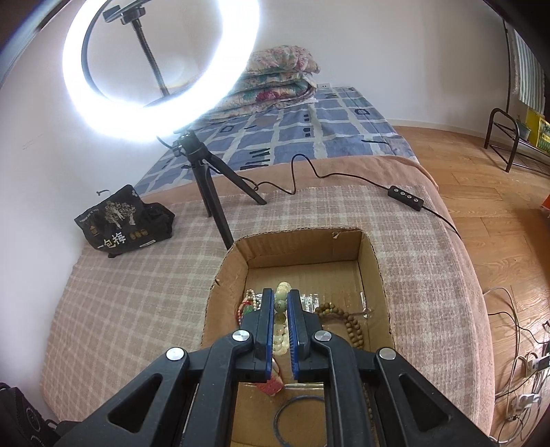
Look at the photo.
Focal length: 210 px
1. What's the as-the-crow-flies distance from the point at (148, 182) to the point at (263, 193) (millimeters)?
It's about 548 millimeters.
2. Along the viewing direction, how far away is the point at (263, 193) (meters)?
About 0.422 meters from the camera.
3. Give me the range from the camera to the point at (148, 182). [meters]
Roughly 0.685 meters from the viewpoint.
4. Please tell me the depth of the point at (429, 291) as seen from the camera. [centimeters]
21.3 centimeters or so.
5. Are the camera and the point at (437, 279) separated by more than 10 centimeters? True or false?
true
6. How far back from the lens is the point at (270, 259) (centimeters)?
Depth: 28.5 centimeters.
